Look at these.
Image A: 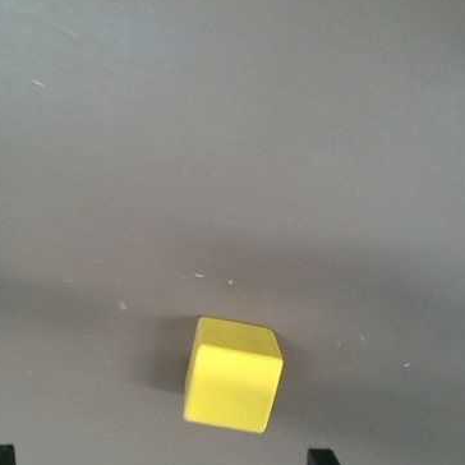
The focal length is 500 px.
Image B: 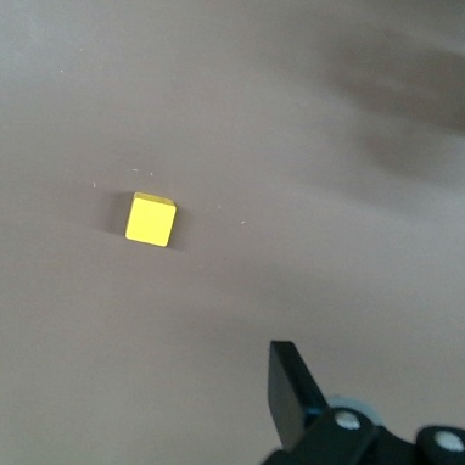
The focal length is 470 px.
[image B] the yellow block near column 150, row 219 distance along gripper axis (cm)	38.1
